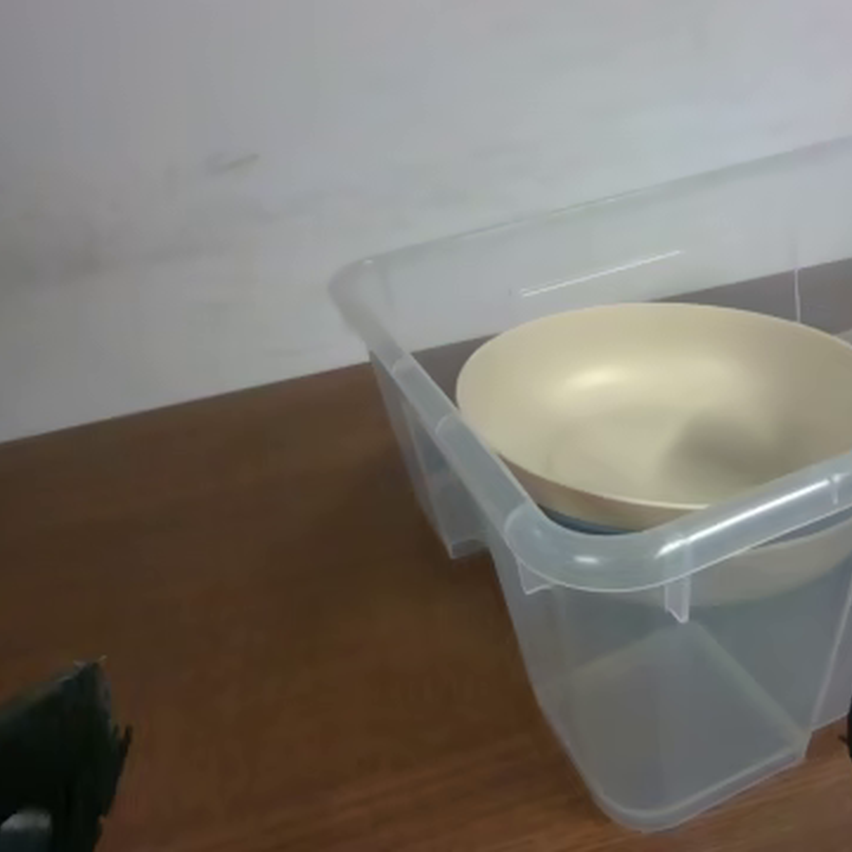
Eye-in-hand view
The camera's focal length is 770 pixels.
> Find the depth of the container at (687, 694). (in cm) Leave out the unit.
21.7
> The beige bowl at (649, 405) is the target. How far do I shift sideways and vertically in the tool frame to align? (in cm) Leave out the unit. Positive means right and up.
(8.6, -10.5)
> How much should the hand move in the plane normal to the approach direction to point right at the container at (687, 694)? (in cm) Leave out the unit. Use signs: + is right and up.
(5.6, -9.1)
